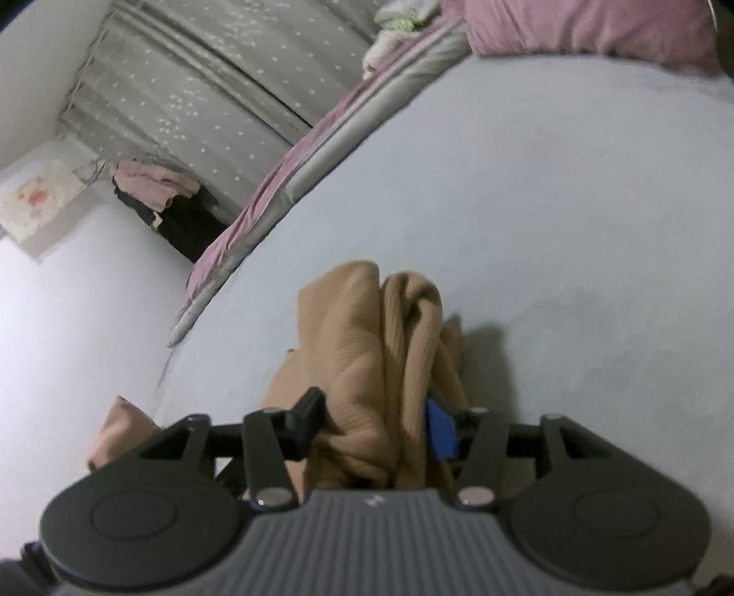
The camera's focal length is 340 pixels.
direct distance the surface at (259, 361)–the surface at (516, 330): 0.378 m
range to the surface at (413, 25): 1.095 m
the surface at (612, 182) range from camera: 0.178 m
